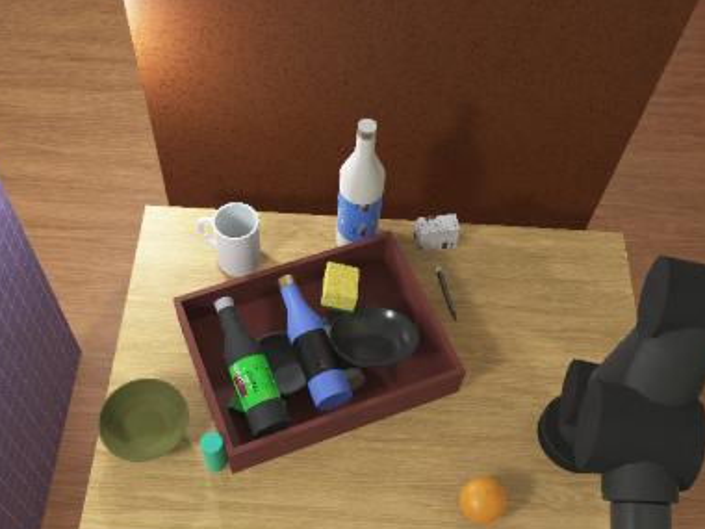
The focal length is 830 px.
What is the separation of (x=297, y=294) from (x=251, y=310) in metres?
0.128

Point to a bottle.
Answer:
(251,374)

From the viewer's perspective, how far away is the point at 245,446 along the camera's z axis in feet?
4.055

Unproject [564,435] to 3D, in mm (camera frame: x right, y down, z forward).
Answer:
(336, 271, 1305)

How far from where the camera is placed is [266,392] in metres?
1.264

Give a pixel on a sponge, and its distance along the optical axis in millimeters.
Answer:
[340,288], 1376 millimeters

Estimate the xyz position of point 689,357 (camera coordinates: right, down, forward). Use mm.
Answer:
(350, 97, 863)

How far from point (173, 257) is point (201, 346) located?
0.198 meters

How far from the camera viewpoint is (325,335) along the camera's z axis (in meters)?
1.327

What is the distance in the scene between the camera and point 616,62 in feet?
4.833

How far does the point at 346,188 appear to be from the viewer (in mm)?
1395

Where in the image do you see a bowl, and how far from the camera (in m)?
(143,420), 1.326 m

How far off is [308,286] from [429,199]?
436 millimetres

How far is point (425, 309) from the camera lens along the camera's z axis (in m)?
1.391

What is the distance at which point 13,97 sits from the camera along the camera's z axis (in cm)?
259.0

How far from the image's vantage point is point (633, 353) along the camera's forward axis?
1.017 metres

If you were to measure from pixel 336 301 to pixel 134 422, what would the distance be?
0.383 m
